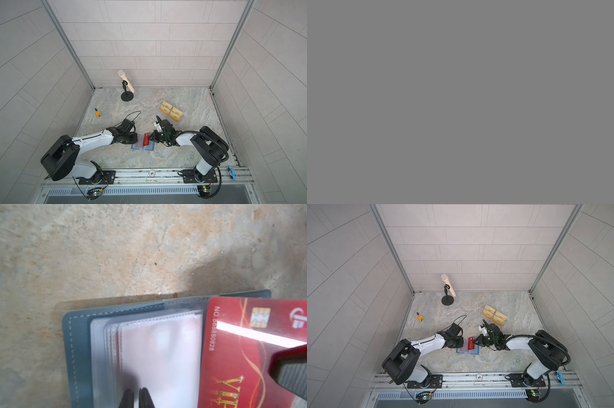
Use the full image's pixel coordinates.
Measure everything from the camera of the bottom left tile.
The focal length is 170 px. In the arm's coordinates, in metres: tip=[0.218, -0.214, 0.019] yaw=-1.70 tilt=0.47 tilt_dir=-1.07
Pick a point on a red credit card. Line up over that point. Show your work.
Red credit card: at (241, 362)
Spot straight below the gripper: (124, 381)
Error right in the image: about 0.062 m
Error up in the image: about 0.016 m
Image right, in the arm's axes = (cos(yaw), sin(yaw)) = (cos(-1.70), sin(-1.70)) = (-0.129, -0.992)
Image up, in the arm's axes = (-sin(yaw), cos(yaw)) = (0.992, -0.129)
Move = error right * image right + error up * image up = 0.062 * (-0.129, -0.992) + 0.016 * (0.992, -0.129) = (0.008, -0.064) m
Goal = tip + move = (0.218, -0.214) + (0.008, -0.064) = (0.226, -0.278) m
Distance to move = sqrt(0.008^2 + (-0.064)^2) = 0.064 m
Lined up to begin with (within 0.02 m)? 0.064 >= 0.02, so no
